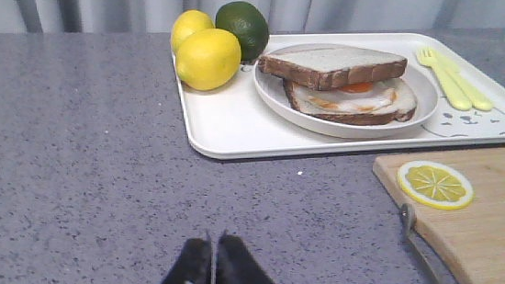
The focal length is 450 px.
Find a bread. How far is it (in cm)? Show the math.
Location: (316, 66)
Edge pixels: (258, 67), (405, 67)
Apparent size = 405 − 258 = 147 px
Physical size ≈ 15.2 cm
Distance from the camera = focal length × physical size ÷ apparent size = 450 × 15.2 ÷ 147 = 46.5 cm
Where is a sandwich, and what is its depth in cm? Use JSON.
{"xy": [336, 83], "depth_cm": 43.2}
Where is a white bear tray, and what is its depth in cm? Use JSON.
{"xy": [230, 124], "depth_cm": 46.5}
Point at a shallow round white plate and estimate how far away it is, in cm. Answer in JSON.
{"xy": [346, 131], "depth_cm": 42.7}
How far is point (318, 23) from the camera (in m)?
0.706
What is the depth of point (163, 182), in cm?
39.0
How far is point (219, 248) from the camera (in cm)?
11.2
